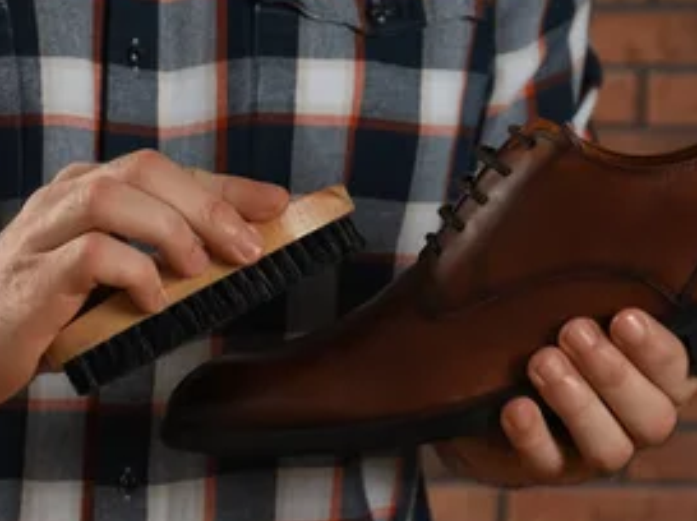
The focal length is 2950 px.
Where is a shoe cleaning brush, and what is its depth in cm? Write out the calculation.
Position in the image: (205, 294)
Edges: (52, 369), (353, 210)
Apparent span = √((353 − 52)² + (369 − 210)²) = 340 px
Real span ≈ 12.9 cm
Depth = focal length × real span / apparent span = 2950 × 12.9 / 340 = 111.9 cm
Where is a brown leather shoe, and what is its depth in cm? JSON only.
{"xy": [557, 261], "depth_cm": 118.3}
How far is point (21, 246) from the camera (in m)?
1.075
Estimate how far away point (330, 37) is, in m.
1.271
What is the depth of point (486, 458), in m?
1.280
